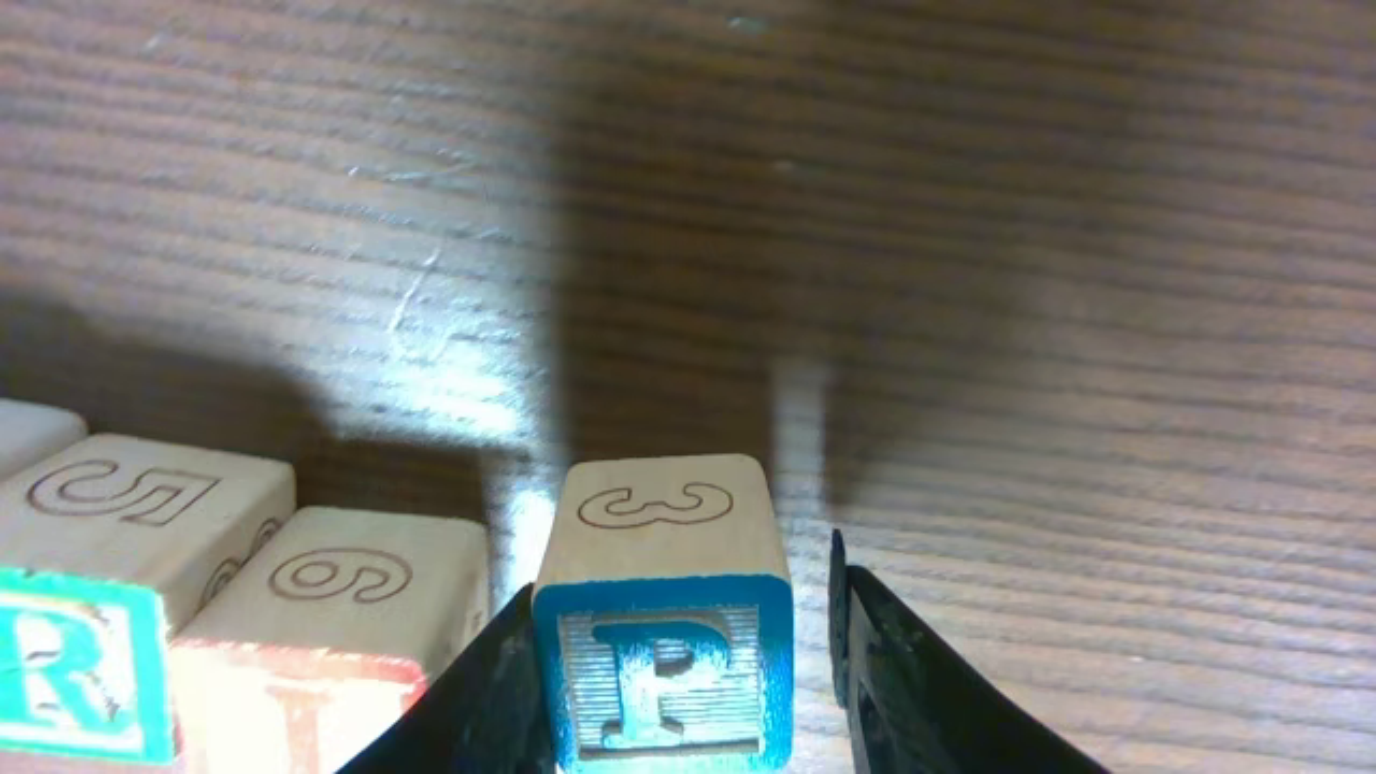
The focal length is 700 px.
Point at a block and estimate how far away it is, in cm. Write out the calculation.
Location: (661, 605)
Endpoints: (534, 613), (792, 613)
Span in the image = 792 - 534 = 258 px
Physical span ~ 2.9 cm
Distance from the camera = focal length * physical span / span in the image = 700 * 2.9 / 258 = 7.9 cm
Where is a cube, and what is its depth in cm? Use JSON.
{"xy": [347, 615], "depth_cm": 8.5}
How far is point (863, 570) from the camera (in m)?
0.09
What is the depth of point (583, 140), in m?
0.09
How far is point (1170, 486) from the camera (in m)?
0.11
